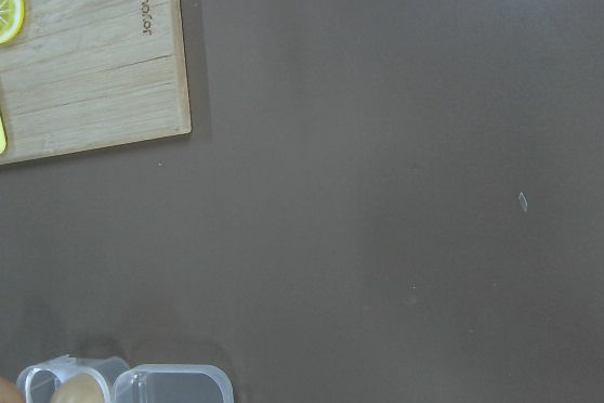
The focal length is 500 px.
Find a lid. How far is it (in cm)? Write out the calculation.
Position in the image: (156, 395)
Endpoints: (113, 395), (233, 395)
Size in the image = 233 - 113 = 120 px
Physical size ≈ 10.2 cm
Depth = focal length × physical size / size in the image = 500 × 10.2 / 120 = 42.5 cm
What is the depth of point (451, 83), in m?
0.353
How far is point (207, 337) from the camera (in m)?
0.419
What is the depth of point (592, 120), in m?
0.323
